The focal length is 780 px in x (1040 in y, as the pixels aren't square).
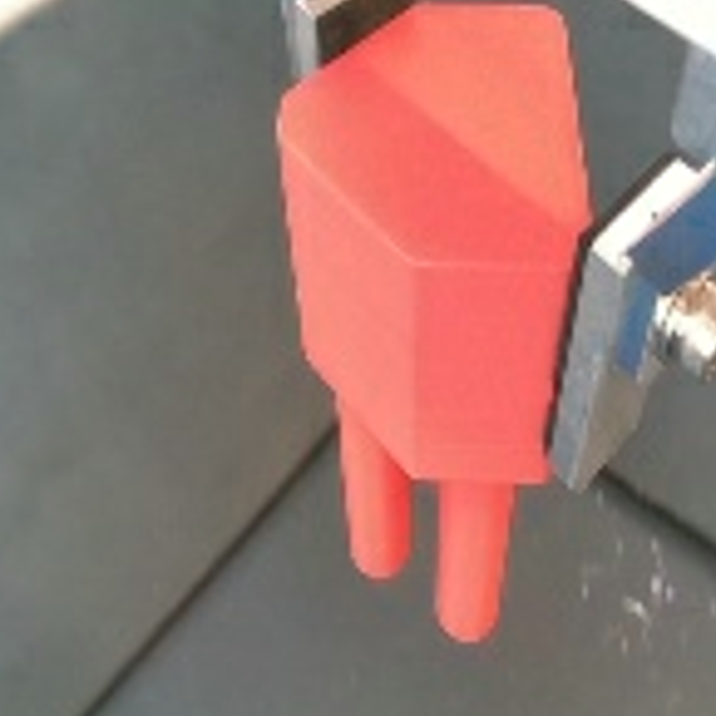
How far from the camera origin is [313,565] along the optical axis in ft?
1.274

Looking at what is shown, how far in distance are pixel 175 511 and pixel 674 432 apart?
245 mm

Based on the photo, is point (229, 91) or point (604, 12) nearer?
point (604, 12)

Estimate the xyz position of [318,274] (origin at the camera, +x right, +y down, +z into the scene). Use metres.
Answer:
(-0.007, -0.011, 0.144)

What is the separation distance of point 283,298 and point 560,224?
31.0 centimetres

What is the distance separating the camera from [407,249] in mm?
119

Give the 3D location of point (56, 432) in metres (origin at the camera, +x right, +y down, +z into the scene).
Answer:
(-0.138, 0.026, 0.364)

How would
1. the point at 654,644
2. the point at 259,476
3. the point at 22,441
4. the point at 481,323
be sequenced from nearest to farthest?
the point at 481,323, the point at 654,644, the point at 22,441, the point at 259,476

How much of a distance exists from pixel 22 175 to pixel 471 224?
30.5 cm

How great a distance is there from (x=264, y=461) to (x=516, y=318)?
30.1 cm

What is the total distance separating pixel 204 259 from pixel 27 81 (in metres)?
0.098

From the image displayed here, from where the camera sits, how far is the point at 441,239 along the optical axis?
120mm

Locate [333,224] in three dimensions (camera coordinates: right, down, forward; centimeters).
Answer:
(-0.4, -1.6, 13.2)

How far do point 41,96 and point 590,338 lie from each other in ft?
1.092

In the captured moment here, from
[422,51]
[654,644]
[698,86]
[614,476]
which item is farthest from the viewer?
[614,476]

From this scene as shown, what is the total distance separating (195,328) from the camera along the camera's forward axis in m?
0.398

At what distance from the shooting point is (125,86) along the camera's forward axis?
1.302 ft

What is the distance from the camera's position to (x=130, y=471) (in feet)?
1.237

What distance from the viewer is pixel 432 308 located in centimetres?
12.2

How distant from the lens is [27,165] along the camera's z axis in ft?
1.222

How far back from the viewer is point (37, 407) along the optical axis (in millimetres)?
362

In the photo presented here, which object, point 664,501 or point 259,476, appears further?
point 259,476

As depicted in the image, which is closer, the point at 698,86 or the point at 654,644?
the point at 698,86
